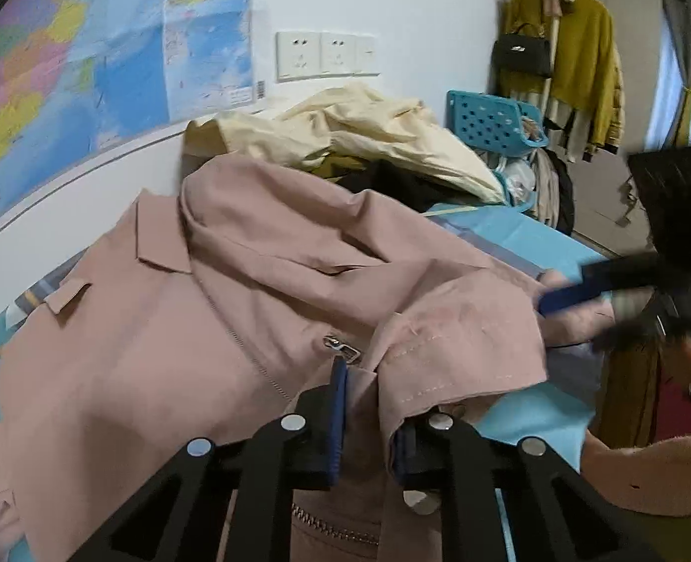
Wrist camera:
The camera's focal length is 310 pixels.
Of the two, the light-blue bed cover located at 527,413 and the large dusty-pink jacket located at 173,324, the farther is the large dusty-pink jacket.
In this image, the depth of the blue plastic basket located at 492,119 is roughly 65.3 centimetres.
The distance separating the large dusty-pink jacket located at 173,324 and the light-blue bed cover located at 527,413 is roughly 28.9 centimetres.
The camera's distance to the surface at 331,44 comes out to 40.6 centimetres.
